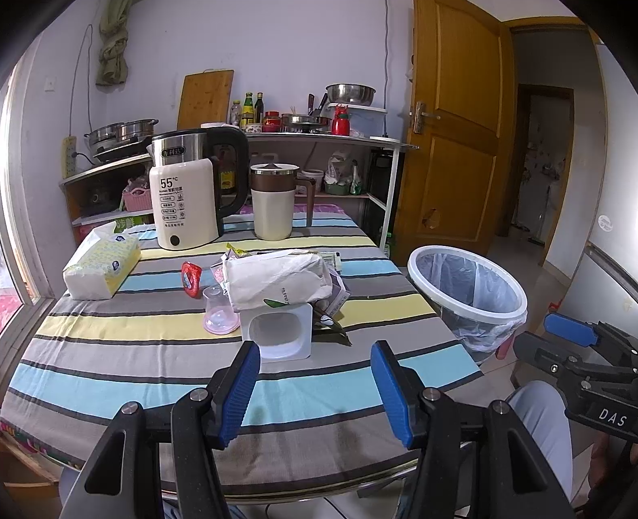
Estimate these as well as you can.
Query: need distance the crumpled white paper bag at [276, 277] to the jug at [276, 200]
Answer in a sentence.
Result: They're about 26.6 centimeters apart.
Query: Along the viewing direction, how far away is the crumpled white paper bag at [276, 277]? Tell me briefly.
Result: Roughly 19.4 centimeters from the viewpoint.
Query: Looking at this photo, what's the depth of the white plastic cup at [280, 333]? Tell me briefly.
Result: Somewhere near 21.4 centimeters.
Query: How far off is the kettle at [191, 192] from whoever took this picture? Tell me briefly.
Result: 38.4 centimeters.
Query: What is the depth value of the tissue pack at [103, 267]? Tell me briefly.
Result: 25.7 centimeters.
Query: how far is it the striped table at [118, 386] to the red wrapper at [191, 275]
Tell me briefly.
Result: 16.5 centimeters or so.
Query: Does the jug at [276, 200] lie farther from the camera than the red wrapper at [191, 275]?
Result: Yes
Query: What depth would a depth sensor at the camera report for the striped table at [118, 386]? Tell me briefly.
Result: Looks like 15.6 centimeters.
